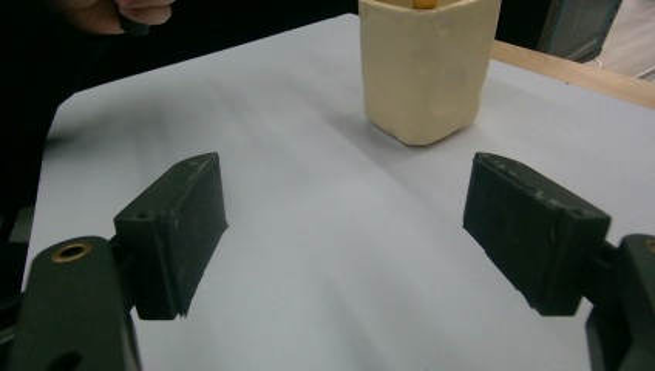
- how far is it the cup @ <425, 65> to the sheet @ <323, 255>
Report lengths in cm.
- ~14.8 cm
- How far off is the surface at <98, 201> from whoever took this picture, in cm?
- ~28.3 cm
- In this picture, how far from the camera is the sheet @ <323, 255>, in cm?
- ~21.5 cm
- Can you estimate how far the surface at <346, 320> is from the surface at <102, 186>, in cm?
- ~25.4 cm
